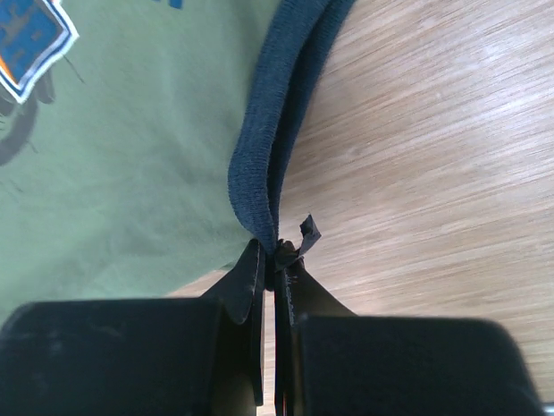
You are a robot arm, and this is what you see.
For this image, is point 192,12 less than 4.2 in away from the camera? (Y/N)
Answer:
N
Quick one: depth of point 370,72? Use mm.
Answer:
Around 146 mm.
